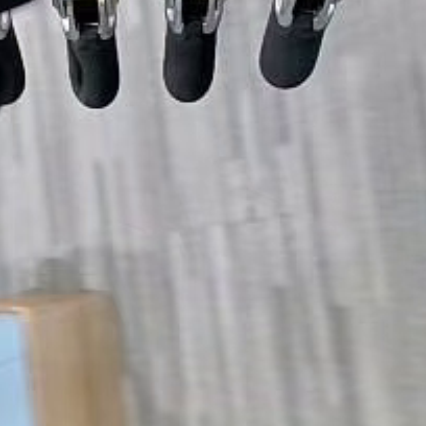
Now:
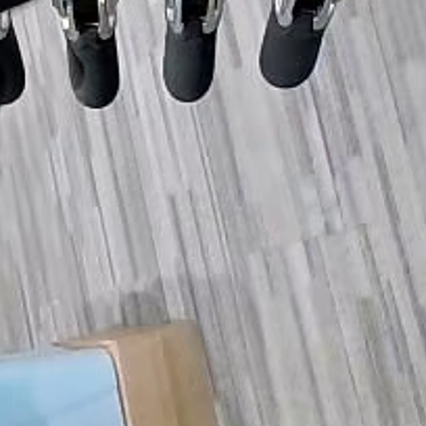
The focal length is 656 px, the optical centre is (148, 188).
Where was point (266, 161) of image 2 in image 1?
[196, 141]
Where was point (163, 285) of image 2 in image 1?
[82, 254]
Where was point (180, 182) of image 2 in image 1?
[107, 151]
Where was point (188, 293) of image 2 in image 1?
[107, 265]
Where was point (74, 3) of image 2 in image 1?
on the gripper
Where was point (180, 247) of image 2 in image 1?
[103, 219]
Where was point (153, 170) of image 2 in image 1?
[82, 137]
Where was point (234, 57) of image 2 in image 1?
hidden
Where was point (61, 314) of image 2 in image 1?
out of view
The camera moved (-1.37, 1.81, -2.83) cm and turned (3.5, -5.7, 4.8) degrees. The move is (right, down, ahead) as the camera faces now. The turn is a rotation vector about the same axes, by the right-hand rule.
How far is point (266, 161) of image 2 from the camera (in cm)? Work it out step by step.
In image 1: (196, 141)
Lens distortion: small
With the camera's turn undone = (196, 141) rotated by (-3.5, 5.7, -4.8) degrees = (260, 174)
Disparity in y = 174 - 161 = 13 px
Pixels from centre = 174 - 188 = -14 px
Depth = (focal length · move down - pixels from centre · move ahead) / disparity = (656 · 1.81 - (-14) · (-2.83)) / 13 = (1187.36 - 39.62) / 13 = 1147.74 / 13 = 88.3 cm
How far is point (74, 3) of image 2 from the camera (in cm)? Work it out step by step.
In image 1: it moves with the camera, so can't triangulate
Depth by eye ≈ 15.6 cm
